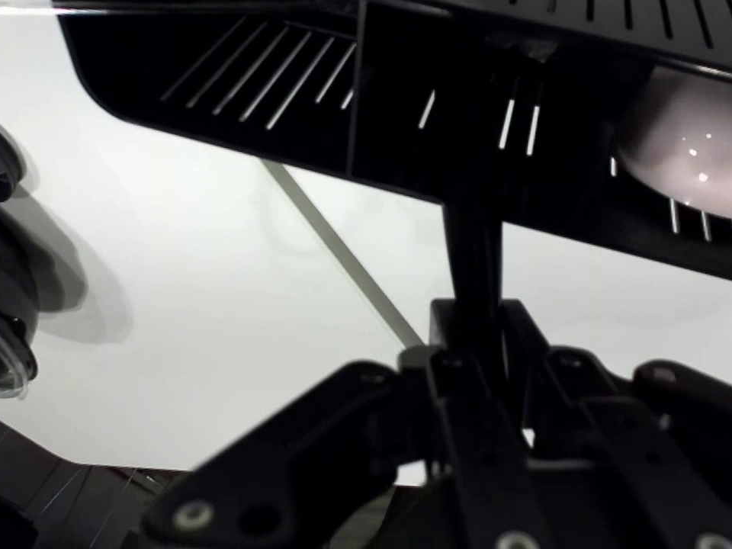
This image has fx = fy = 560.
* **point (16, 454) vs point (156, 306) nearer:** Point (156, 306)
* **point (255, 389) vs point (343, 62) nearer:** Point (343, 62)
* **point (306, 380) vs point (379, 297) nearer:** Point (379, 297)
* **straight-line distance point (379, 297) to point (306, 380):** 168 mm
* **camera depth of point (253, 242):** 394 mm
* **est. distance point (16, 454) to point (156, 306):** 2579 mm
